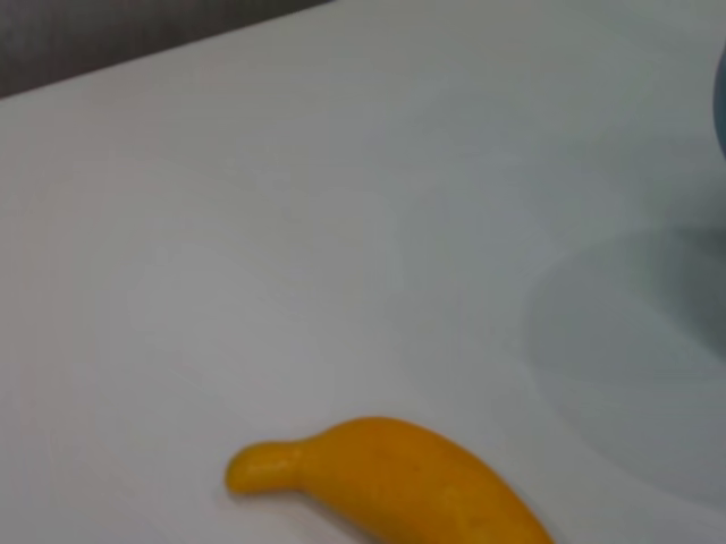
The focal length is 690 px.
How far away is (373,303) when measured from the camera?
281mm

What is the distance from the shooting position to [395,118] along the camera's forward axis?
37.0cm

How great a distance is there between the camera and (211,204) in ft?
1.062

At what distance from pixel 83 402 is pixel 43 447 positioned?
20 millimetres

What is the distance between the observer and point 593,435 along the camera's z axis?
0.239 m

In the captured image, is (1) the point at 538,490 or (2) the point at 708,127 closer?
(1) the point at 538,490

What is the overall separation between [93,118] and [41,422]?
190mm

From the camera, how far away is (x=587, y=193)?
0.327 meters

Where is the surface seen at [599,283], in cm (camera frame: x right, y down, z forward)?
(10.1, 0.4, 28.8)

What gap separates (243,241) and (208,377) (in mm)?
73

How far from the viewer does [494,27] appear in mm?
441

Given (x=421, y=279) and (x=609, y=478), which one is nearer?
(x=609, y=478)

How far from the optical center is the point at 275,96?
15.24 inches

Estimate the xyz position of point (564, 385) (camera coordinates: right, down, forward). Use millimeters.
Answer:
(76, 40, 253)

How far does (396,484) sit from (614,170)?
20.9 cm

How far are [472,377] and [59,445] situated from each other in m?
0.147

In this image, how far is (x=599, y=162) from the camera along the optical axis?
34.2 centimetres

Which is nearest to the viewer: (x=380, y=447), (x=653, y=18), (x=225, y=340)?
(x=380, y=447)

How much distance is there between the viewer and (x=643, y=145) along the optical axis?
0.352 meters

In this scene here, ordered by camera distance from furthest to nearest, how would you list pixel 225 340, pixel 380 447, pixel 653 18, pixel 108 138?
1. pixel 653 18
2. pixel 108 138
3. pixel 225 340
4. pixel 380 447

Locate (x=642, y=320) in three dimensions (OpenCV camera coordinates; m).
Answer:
(0.113, 0.018, 0.274)

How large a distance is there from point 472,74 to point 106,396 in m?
0.269
